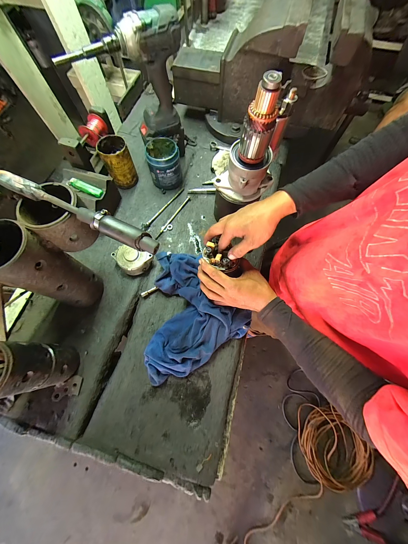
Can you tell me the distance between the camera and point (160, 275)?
456 millimetres

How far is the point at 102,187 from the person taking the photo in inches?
19.50

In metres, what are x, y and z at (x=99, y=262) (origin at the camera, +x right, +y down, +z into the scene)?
(-0.281, -0.025, 0.514)

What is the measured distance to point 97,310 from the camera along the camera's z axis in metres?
0.47

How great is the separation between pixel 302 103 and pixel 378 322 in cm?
64.7

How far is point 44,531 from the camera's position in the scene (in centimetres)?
93.9

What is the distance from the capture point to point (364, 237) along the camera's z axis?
227mm

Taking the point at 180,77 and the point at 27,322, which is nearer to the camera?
the point at 27,322

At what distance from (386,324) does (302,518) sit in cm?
143.5

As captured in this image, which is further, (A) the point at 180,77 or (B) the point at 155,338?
(A) the point at 180,77

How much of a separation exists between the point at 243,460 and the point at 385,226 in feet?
4.50

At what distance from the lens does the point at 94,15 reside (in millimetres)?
705

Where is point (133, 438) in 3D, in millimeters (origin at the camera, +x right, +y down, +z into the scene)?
(-141, 335, 385)

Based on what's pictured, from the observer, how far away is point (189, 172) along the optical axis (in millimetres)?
634

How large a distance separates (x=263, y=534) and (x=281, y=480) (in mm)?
238

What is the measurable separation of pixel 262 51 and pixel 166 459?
926 mm

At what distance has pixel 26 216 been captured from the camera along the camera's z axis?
302mm

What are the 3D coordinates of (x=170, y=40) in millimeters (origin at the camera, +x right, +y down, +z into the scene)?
(-69, -483, 400)

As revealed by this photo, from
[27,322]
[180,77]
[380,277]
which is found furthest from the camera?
[180,77]

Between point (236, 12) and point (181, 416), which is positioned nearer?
point (181, 416)

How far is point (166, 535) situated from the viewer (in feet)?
3.23

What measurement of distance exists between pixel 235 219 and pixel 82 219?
24.3 cm

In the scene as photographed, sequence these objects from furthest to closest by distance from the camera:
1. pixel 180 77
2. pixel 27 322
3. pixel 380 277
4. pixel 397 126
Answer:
pixel 180 77, pixel 27 322, pixel 397 126, pixel 380 277
